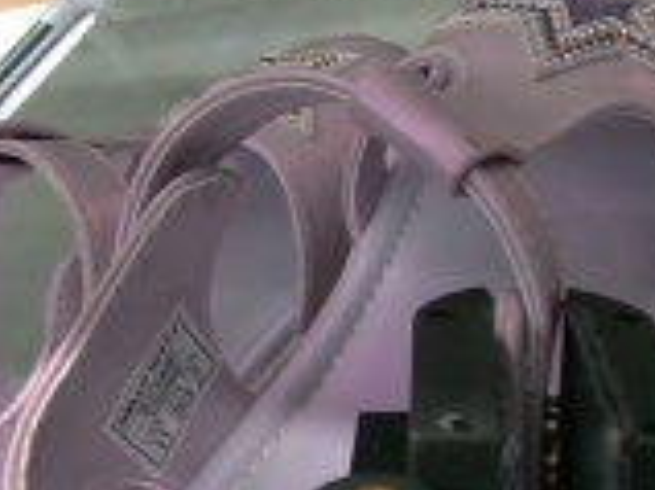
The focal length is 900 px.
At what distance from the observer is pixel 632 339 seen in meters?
0.09

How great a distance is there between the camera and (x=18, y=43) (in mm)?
410

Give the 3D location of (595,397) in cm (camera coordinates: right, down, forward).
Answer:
(2.5, 1.4, 8.0)

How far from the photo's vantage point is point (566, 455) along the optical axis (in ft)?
0.29

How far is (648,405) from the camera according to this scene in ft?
0.24

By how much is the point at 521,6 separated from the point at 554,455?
78mm

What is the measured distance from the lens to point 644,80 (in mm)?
122

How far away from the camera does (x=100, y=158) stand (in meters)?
0.16

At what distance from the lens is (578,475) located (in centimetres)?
8.3

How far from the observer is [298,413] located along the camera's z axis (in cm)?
14.1

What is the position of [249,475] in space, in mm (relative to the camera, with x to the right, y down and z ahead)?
(-11, 32, 126)

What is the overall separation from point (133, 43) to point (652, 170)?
0.24 metres

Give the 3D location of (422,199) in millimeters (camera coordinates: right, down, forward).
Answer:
(18, -8, 165)

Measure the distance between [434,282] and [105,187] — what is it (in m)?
0.06

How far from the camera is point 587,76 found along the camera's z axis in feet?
0.39
